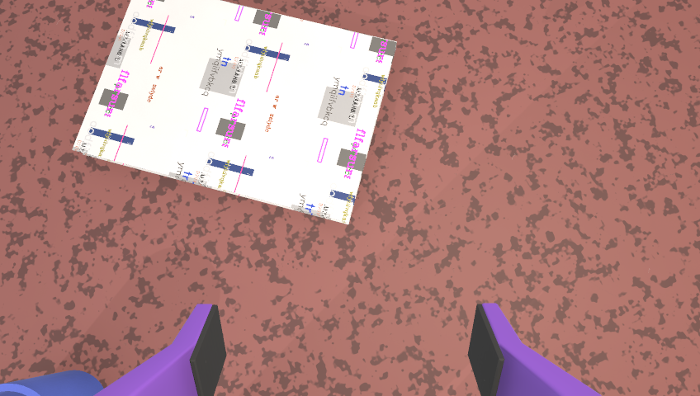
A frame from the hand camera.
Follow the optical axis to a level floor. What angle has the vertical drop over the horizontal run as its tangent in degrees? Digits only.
80
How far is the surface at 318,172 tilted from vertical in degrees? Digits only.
90
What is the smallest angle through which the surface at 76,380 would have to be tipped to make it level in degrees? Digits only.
85
